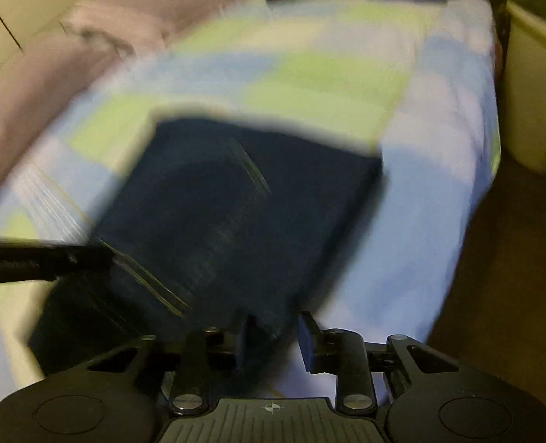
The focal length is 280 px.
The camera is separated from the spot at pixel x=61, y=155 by 490 millimetres.
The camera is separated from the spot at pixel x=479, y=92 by 283 millimetres.
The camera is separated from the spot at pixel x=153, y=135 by 318 millimetres.
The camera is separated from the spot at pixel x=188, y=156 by 277 millimetres.
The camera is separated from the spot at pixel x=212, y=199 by 237 millimetres.
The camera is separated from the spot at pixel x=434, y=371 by 67 millimetres.
